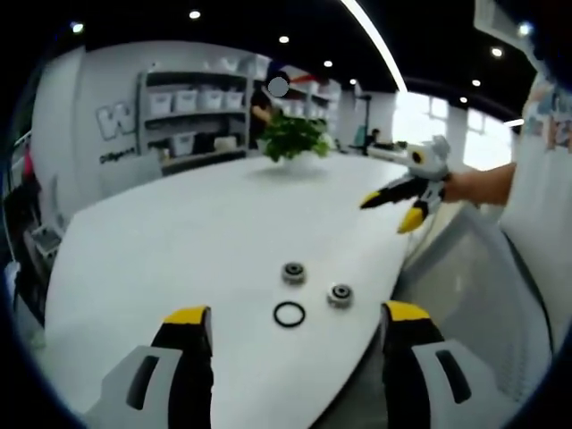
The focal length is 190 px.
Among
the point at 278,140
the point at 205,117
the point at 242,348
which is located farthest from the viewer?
the point at 205,117

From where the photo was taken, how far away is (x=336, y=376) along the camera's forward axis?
16.5 centimetres

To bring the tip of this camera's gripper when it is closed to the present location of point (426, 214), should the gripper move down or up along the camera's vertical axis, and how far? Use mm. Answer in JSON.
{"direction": "up", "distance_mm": 65}

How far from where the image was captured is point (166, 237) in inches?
15.98

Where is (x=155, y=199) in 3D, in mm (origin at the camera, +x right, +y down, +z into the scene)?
(-552, -79, 624)

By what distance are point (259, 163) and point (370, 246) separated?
989 millimetres

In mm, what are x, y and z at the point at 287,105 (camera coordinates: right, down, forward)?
(-89, -2001, 2940)

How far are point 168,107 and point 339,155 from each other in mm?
1880

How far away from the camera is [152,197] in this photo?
641mm

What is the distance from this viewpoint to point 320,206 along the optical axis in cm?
59.9

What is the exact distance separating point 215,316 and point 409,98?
18.628 feet

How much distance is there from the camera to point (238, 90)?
2.354m

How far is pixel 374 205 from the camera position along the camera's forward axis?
1.088 feet

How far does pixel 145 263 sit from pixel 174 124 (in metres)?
2.545

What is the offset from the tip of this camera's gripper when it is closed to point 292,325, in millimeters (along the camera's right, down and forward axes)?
(-3, 88, 118)

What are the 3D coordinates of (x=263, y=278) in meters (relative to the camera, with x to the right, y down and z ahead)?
(-0.051, 0.103, 0.317)

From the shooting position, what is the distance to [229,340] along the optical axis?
8.14 inches

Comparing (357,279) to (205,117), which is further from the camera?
(205,117)

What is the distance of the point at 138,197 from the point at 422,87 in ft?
19.361

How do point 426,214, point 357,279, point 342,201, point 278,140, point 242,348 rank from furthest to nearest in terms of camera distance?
point 278,140 → point 342,201 → point 357,279 → point 426,214 → point 242,348

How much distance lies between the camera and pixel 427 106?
3352mm

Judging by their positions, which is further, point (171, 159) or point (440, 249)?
point (171, 159)

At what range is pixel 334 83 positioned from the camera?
3.693 meters

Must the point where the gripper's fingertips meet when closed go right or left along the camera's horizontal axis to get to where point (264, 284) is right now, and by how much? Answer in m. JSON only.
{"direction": "left", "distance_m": 0.051}

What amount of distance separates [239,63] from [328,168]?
7.813 ft

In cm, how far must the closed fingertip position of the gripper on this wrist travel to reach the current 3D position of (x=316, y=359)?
14.0
